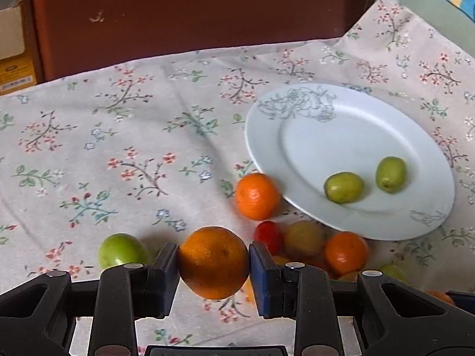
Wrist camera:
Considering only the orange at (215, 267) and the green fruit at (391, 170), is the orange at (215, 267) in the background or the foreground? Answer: the foreground
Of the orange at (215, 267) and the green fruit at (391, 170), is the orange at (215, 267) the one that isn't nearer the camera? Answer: no
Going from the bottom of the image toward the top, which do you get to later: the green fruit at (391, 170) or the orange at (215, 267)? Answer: the green fruit
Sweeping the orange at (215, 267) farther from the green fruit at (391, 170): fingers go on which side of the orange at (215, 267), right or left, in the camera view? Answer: right
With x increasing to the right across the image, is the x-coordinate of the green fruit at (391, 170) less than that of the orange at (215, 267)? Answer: no
